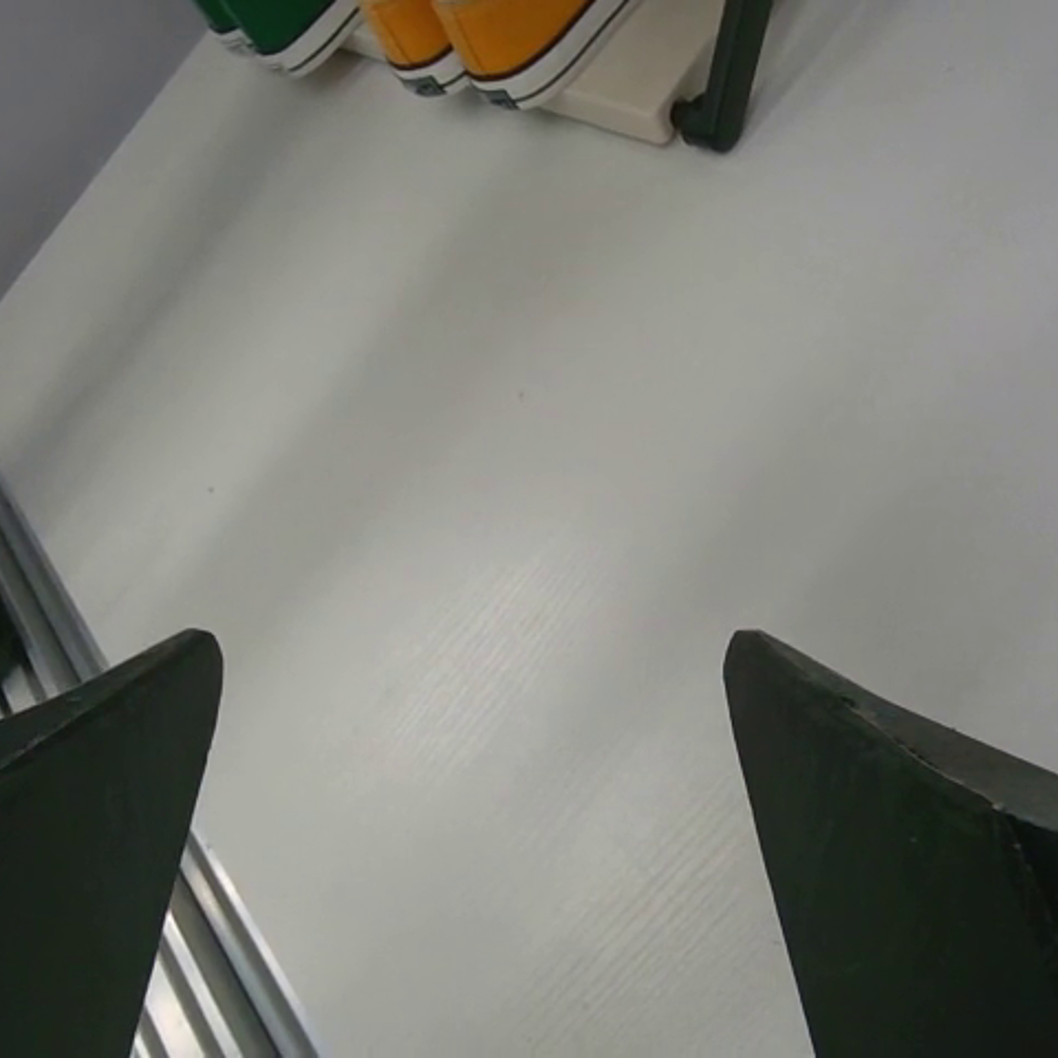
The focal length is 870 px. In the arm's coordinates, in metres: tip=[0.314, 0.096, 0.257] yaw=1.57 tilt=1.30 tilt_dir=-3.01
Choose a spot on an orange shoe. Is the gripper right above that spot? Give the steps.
Orange shoe: pixel (523, 49)
Where the gripper would land: (737, 792)
Error right in the picture ≈ -0.057 m
Error up in the picture ≈ 0.383 m
Picture right, in the arm's axes = (cos(yaw), sin(yaw)) = (cos(1.57), sin(1.57)) = (0.001, 1.000)
Picture up, in the arm's axes = (-sin(yaw), cos(yaw)) = (-1.000, 0.001)
Move = error right * picture right + error up * picture up = -0.057 * (0.001, 1.000) + 0.383 * (-1.000, 0.001) = (-0.383, -0.057) m
New position = tip + move = (0.314, 0.096) + (-0.383, -0.057) = (-0.069, 0.039) m
Distance to move = sqrt((-0.383)^2 + (-0.057)^2) = 0.387 m
Lined up (within 0.02 m)? 0.387 >= 0.02, so no
